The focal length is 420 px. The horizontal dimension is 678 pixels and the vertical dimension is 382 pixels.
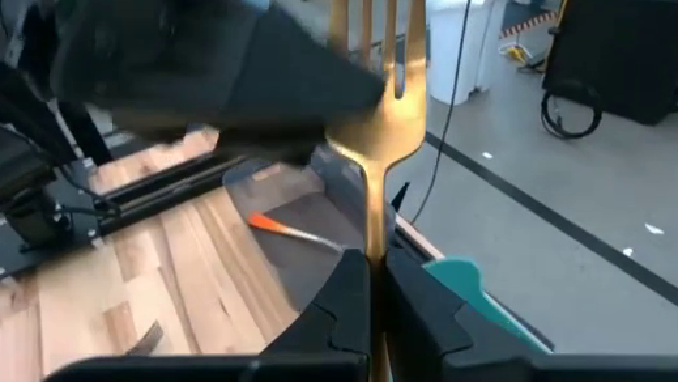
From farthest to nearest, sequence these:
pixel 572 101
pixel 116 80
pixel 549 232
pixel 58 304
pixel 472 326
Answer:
pixel 572 101
pixel 549 232
pixel 58 304
pixel 116 80
pixel 472 326

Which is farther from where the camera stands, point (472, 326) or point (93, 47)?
point (93, 47)

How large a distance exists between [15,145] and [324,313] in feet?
1.76

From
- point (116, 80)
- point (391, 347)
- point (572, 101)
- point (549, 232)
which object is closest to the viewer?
point (391, 347)

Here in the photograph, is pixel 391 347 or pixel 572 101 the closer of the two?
pixel 391 347

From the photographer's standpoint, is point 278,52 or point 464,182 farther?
point 464,182

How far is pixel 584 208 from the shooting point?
5.520 ft

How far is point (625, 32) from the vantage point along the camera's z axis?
1891 millimetres

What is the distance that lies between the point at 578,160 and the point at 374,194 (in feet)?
6.92

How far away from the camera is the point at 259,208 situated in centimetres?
57.6

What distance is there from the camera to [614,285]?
140.1cm

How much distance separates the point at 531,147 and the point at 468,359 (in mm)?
2176

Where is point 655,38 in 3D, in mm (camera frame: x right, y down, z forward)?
(1388, -667, 1840)

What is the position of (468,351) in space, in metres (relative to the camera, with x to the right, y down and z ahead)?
(0.018, 0.023, 0.059)

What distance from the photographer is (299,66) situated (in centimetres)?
10.9

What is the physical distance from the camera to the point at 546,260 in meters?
1.51

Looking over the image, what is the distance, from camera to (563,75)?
2150 millimetres

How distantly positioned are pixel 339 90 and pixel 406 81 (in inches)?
0.71

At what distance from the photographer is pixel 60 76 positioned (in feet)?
0.35

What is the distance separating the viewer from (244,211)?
22.11 inches

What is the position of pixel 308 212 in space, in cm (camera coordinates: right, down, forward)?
(-4.0, 2.9, 56.7)

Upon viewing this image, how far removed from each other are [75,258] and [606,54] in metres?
2.28

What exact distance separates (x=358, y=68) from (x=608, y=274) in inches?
64.95
